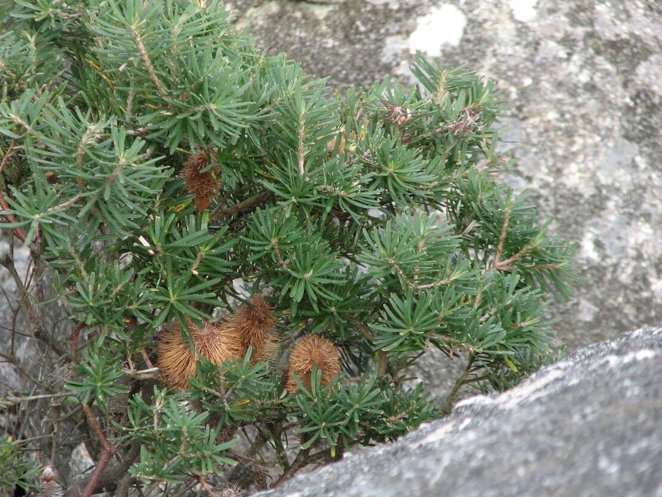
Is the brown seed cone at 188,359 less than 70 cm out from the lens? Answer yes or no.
No
